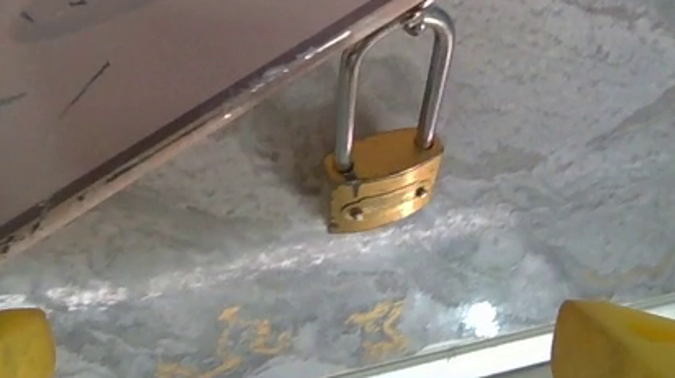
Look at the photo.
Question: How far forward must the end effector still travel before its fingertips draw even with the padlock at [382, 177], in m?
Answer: About 0.072 m.

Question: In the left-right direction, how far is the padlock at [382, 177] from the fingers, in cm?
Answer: Right by 2.2 cm.

